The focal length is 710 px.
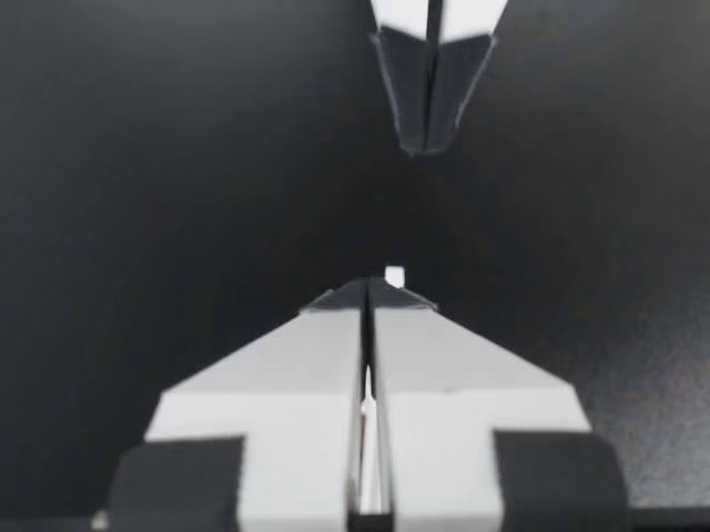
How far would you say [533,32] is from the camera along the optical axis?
414mm

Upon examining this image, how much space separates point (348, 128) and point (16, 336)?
19.4cm

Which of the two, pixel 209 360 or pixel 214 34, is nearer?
pixel 209 360

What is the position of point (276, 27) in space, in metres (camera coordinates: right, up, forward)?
(-0.058, 0.137, 0.412)

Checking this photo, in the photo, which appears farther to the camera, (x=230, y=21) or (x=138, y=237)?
(x=230, y=21)

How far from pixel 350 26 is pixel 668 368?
255 mm

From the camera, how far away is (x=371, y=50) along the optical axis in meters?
0.405

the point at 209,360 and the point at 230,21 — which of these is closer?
the point at 209,360

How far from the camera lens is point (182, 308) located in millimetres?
337

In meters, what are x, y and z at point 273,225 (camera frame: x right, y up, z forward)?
(-0.052, 0.018, 0.356)

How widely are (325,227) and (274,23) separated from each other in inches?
5.45

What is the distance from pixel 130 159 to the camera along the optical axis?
0.370 metres

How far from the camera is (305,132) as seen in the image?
38.0 cm

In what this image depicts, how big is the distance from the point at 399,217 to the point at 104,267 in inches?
5.79

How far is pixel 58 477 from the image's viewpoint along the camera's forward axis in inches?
11.98

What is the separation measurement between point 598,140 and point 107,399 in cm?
28.0

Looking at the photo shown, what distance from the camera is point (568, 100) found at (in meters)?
0.393

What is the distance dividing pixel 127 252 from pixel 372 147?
0.136 m

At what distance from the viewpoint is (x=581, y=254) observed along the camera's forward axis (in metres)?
0.353

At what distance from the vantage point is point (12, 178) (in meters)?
0.363

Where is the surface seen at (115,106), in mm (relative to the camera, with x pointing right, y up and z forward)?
(-142, 85, 384)
